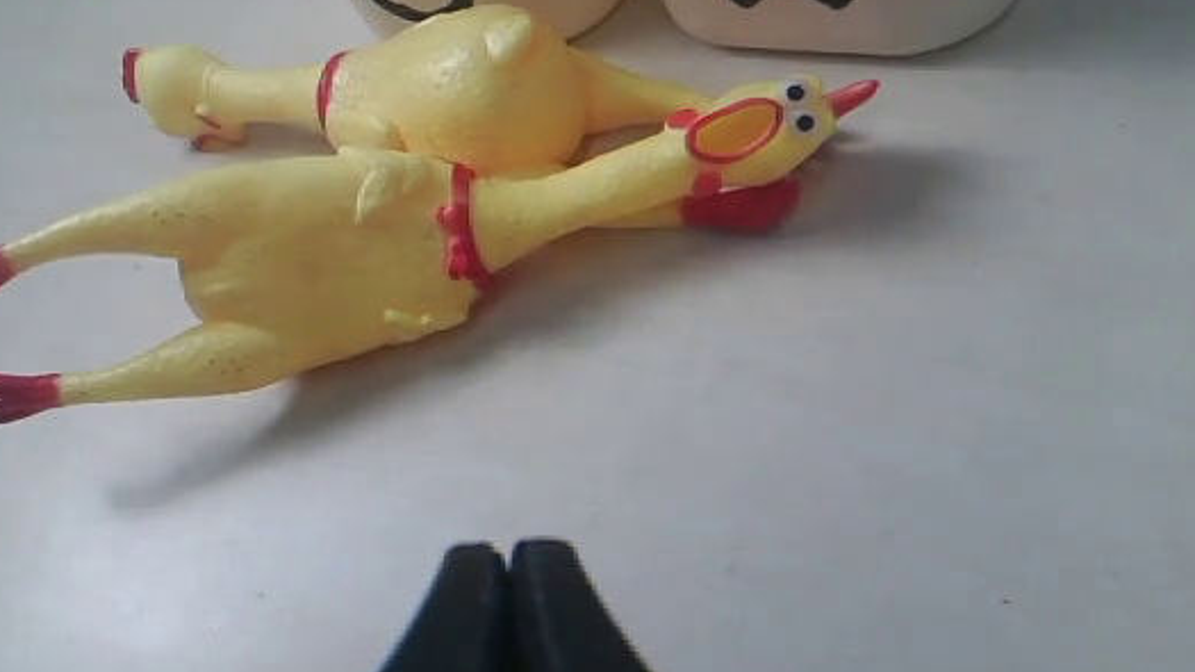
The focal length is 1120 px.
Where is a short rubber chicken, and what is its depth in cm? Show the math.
Pixel: (317, 258)
Edges: (401, 151), (440, 329)
Size in pixels = √((440 − 401)² + (329 − 151)²) = 182 px
True size ≈ 7.2 cm
Depth = focal length × true size / size in pixels = 1120 × 7.2 / 182 = 44.3 cm
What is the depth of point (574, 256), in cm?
47.4
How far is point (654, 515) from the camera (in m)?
0.389
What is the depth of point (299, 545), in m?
0.436
